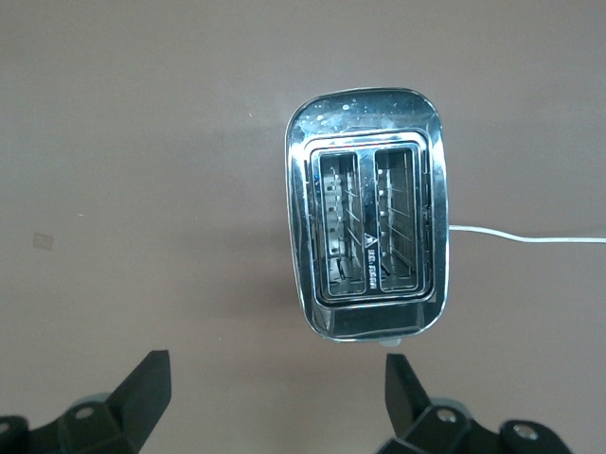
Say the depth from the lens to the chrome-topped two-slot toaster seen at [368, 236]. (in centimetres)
36cm
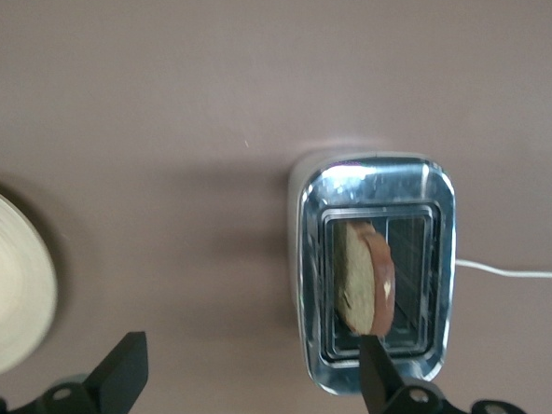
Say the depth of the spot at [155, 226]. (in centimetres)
52cm
